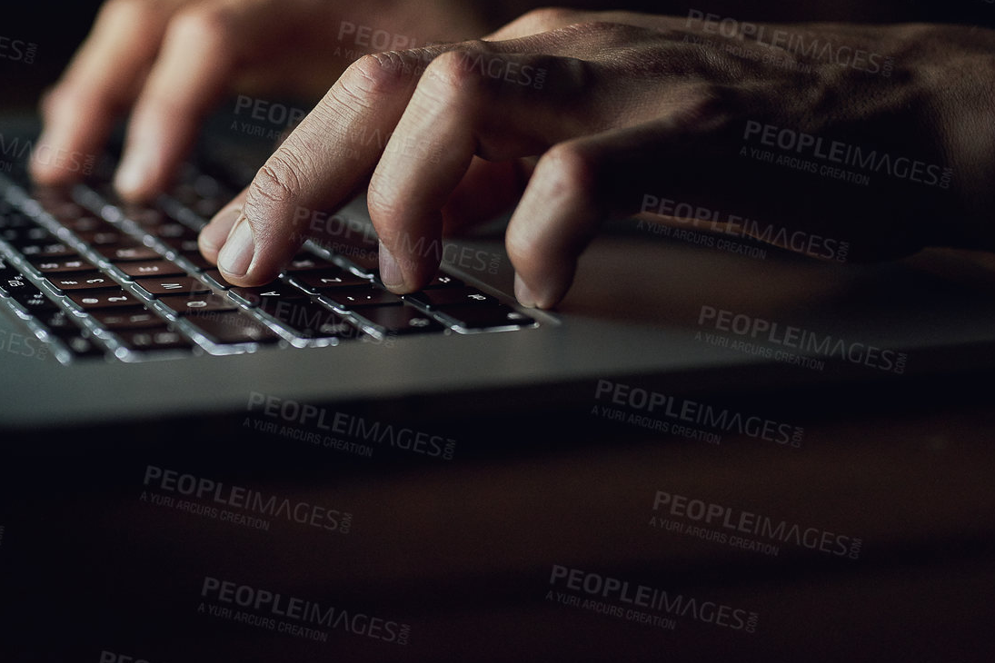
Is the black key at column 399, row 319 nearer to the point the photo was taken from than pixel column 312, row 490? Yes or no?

no

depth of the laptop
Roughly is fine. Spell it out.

three hundred thirty-two millimetres

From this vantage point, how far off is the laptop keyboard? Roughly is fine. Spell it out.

three hundred sixty-four millimetres

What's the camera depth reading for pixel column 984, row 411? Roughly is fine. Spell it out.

three hundred seventeen millimetres

